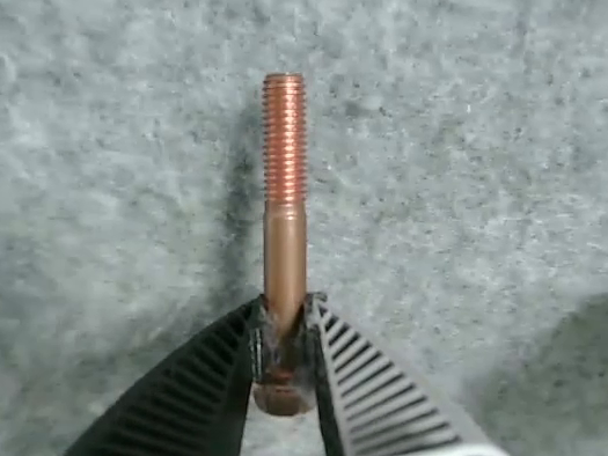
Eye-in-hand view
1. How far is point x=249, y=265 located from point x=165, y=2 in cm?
6.9 centimetres
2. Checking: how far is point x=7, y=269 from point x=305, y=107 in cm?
9.3 centimetres
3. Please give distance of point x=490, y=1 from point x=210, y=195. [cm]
8.2 centimetres
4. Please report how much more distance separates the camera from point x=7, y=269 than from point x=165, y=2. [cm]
2.5 centimetres
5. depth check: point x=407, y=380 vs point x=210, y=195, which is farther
point x=210, y=195
